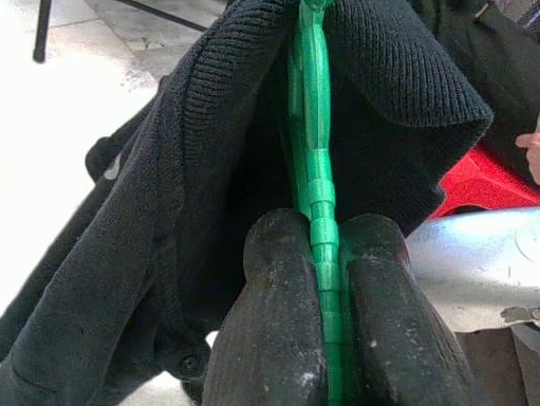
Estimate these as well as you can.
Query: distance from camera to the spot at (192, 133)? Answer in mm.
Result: Roughly 101 millimeters.
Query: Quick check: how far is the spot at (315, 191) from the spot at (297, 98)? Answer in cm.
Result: Roughly 2.3 centimeters.
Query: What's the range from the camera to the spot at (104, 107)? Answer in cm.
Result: Roughly 93.4 centimeters.
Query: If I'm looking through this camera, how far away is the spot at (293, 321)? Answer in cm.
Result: Roughly 5.9 centimeters.
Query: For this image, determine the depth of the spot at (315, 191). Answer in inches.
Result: Roughly 3.4 inches.
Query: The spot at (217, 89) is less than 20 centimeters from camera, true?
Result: Yes.
